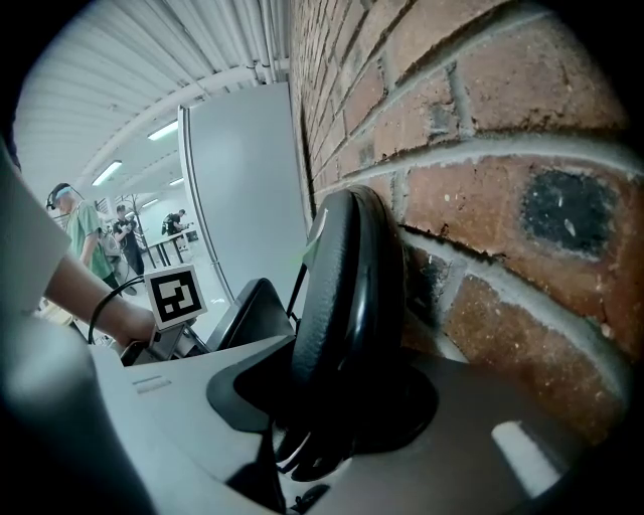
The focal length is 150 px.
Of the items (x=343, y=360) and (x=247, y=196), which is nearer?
(x=343, y=360)

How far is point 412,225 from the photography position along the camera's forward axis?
4.14 inches

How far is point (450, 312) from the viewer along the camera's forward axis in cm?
7.8

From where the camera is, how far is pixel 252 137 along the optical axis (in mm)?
524

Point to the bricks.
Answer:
(473, 197)

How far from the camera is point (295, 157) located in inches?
23.56

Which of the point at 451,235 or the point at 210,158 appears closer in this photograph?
the point at 451,235

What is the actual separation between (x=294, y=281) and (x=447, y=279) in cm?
79.5

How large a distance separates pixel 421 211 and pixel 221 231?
804mm

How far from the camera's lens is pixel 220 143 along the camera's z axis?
0.502 metres

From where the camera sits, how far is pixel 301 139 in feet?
1.931

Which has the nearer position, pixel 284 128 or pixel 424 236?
pixel 424 236

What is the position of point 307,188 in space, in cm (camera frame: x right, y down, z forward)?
(-7.6, -35.1, 68.4)

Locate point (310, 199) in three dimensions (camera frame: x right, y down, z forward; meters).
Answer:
(-0.065, -0.314, 0.734)

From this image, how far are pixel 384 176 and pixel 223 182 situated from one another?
73.5 cm

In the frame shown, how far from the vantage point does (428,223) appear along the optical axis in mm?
88

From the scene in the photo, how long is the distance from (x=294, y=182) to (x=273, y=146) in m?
0.192

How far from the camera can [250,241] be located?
0.705 metres
